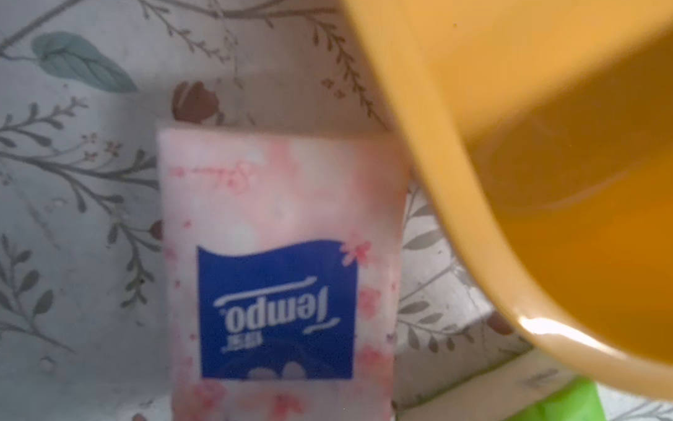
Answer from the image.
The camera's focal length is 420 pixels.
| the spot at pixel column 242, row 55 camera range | 0.110 meters |
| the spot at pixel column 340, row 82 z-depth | 0.111 meters |
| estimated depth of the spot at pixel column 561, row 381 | 0.099 meters |
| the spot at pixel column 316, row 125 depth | 0.112 meters |
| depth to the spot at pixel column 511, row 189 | 0.108 meters |
